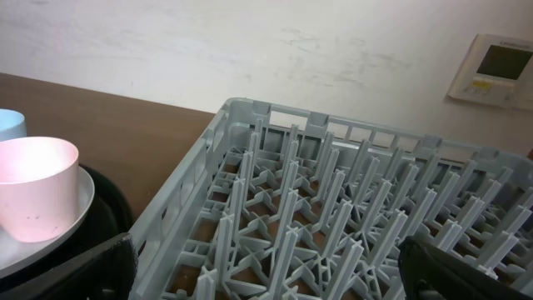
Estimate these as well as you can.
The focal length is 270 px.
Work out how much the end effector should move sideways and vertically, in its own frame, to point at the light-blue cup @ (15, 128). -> Left: 26.2cm, then down: 2.6cm
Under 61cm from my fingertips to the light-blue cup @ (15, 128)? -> Yes
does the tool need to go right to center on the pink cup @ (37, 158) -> No
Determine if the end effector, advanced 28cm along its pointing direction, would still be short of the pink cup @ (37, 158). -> No
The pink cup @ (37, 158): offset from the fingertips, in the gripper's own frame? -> Left: 23.2cm, then down: 5.1cm, then forward: 17.1cm
